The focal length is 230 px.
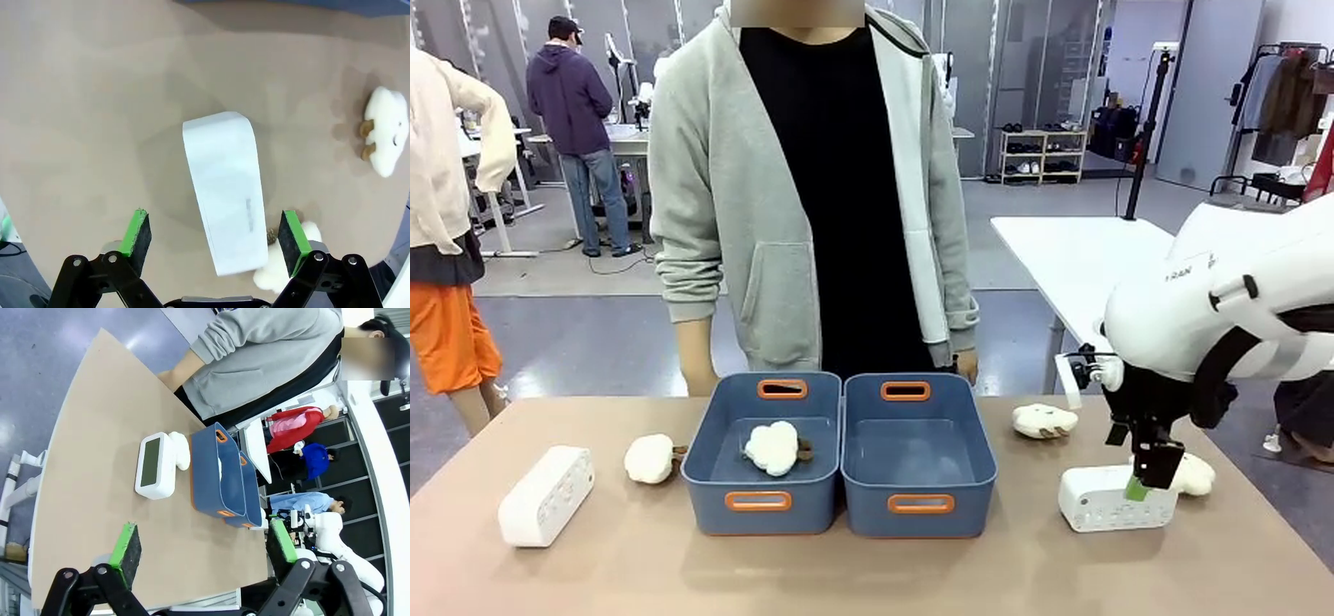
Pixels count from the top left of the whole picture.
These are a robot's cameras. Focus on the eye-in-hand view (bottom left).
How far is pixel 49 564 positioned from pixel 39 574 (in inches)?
0.92

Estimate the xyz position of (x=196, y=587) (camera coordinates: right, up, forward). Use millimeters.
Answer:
(-23, -323, 559)

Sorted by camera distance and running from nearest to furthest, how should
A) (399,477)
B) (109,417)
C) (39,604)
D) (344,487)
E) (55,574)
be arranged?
(39,604), (55,574), (109,417), (399,477), (344,487)

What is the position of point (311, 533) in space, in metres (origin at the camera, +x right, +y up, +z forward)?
(0.493, -0.314, 0.964)

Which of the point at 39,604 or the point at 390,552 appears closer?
the point at 39,604

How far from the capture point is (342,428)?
183.11 inches

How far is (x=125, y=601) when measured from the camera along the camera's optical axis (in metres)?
0.075

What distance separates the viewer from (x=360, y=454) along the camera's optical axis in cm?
417.2

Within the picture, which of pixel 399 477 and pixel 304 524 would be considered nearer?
pixel 304 524

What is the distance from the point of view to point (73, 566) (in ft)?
0.966

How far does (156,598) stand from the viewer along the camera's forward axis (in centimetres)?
42.6

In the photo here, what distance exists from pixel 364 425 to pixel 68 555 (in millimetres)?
5342

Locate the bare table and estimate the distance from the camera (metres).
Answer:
[97,449], 0.401 metres

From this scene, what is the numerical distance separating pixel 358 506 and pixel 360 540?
69.6cm

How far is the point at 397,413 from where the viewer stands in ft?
12.205

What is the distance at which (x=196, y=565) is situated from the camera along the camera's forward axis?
0.588 meters

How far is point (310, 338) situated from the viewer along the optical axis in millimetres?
603

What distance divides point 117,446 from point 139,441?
0.078 m
